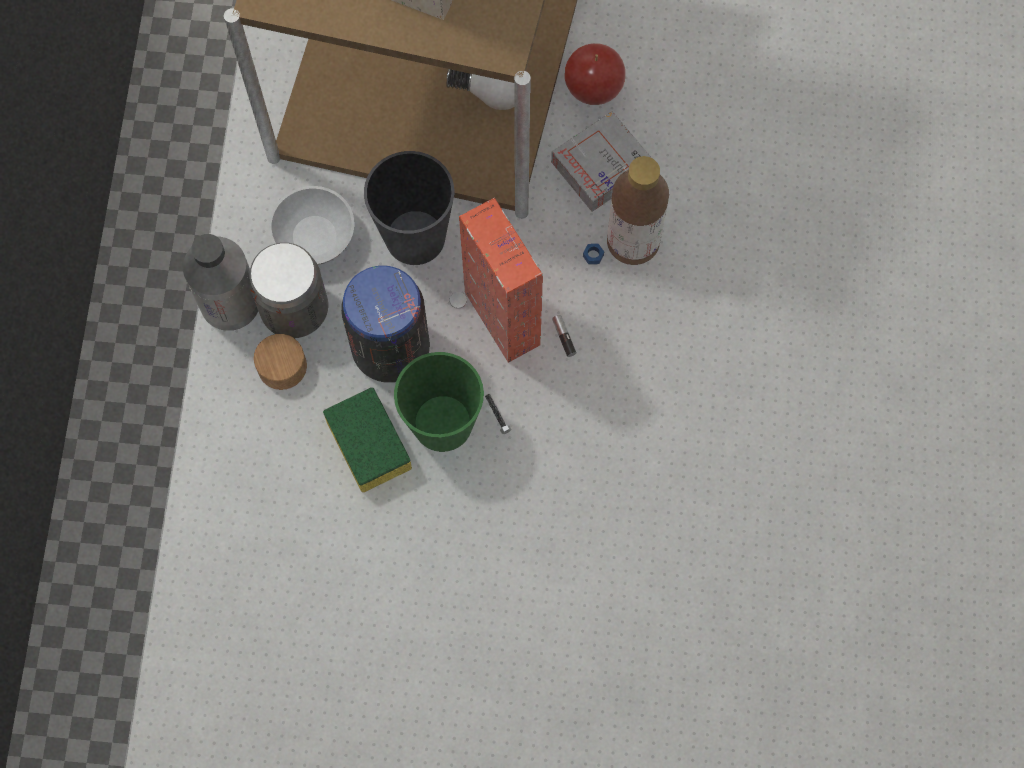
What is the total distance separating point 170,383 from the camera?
8.293 feet

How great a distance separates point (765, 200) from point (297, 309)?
1.665ft

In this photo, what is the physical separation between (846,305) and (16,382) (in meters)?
1.09

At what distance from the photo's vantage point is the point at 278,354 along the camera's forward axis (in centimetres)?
175.7

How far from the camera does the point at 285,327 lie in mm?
1757

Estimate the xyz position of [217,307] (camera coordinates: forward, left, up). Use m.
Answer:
(1.734, 0.292, 0.076)

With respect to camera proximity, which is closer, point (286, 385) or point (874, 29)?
point (286, 385)

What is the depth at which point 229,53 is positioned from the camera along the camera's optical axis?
2.70 meters

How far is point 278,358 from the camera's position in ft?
5.76

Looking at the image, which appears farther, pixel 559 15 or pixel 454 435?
pixel 559 15

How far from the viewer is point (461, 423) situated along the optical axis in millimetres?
1759

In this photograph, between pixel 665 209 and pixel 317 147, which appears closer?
pixel 665 209

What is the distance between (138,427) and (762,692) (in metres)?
1.16

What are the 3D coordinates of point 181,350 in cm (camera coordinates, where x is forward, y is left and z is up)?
(254.4, 48.1, 4.9)

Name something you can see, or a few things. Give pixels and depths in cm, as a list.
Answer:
- battery (564, 335): 178.2 cm
- sponge (367, 439): 172.4 cm

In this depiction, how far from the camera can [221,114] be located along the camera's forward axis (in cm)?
266.7

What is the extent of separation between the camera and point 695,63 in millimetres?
1894

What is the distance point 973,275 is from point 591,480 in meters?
0.46
